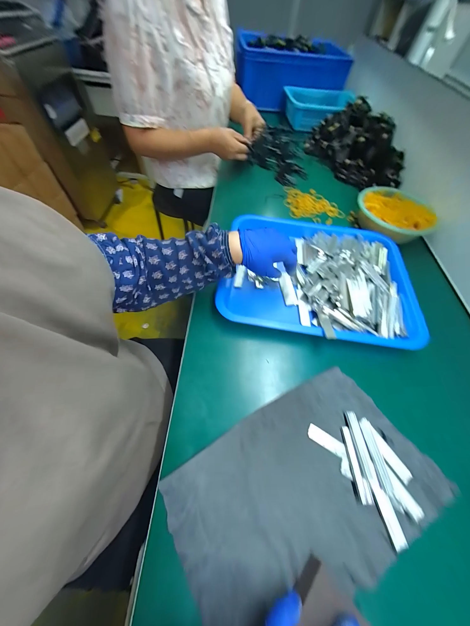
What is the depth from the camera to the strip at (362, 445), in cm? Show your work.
Opposite edges: (348, 411), (375, 486)
Real span across the line of sight ~ 11.4 cm
Span in pixels = sqrt((375 - 348)**2 + (486 - 411)**2) = 80 px
Focal length ~ 210 px
Distance = focal length * real span / span in pixels = 210 * 11.4 / 80 = 29.9 cm
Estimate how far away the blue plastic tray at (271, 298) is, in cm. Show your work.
Opposite edges: (215, 295), (428, 328)
Real span across the line of sight ~ 45.9 cm
Span in pixels = sqrt((428 - 215)**2 + (328 - 295)**2) = 216 px
Distance = focal length * real span / span in pixels = 210 * 45.9 / 216 = 44.6 cm
